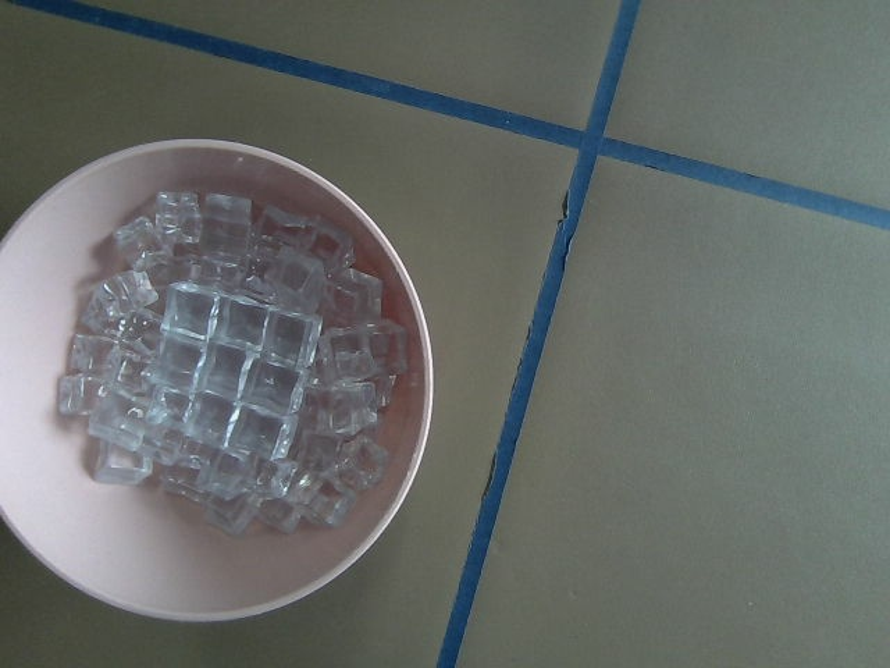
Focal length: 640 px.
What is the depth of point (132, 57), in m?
0.36
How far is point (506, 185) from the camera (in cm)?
35.5
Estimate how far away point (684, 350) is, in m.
0.35
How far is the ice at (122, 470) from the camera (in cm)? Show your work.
Real span ≈ 1.8 cm
Edges: (120, 483), (127, 449)
Span in the image = sqrt((127 - 120)^2 + (483 - 449)^2) = 35 px
Distance from the camera = focal length * real span / span in the image = 640 * 1.8 / 35 = 32.9 cm
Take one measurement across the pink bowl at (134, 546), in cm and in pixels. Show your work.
Real span ≈ 20.1 cm
Edges: (216, 141), (216, 618)
Span in the image = 618 - 141 = 477 px
